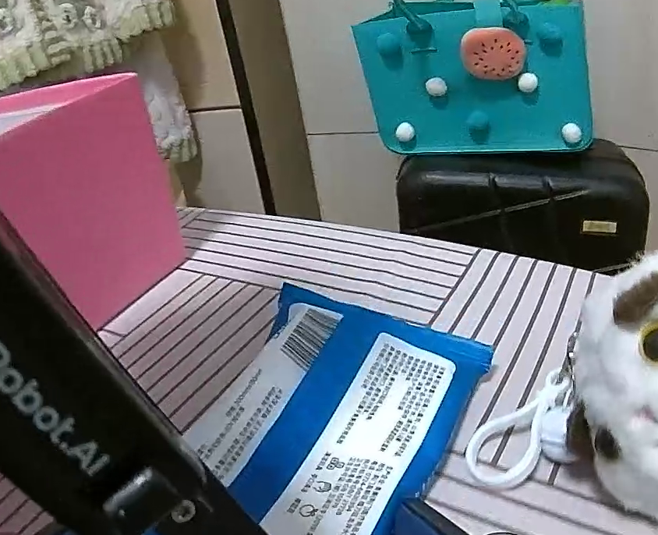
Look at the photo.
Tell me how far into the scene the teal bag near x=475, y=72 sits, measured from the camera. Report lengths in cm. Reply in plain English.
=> 66.7 centimeters or so.
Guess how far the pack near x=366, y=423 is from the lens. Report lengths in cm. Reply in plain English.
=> The camera is 16.4 centimeters from the pack near x=366, y=423.
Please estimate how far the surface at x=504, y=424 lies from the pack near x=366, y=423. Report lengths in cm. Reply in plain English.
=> Looks like 4.8 centimeters.
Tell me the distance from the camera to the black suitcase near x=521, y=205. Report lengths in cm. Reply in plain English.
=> The black suitcase near x=521, y=205 sits about 70.5 centimeters away.
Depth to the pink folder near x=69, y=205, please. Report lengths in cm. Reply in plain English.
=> I'd estimate 23.9 centimeters.
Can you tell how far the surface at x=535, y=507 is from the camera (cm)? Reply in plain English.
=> I'd estimate 15.3 centimeters.
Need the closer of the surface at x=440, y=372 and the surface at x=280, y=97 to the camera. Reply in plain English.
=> The surface at x=440, y=372 is in front.
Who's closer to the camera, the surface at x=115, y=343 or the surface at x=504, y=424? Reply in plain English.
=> The surface at x=504, y=424, it seems.
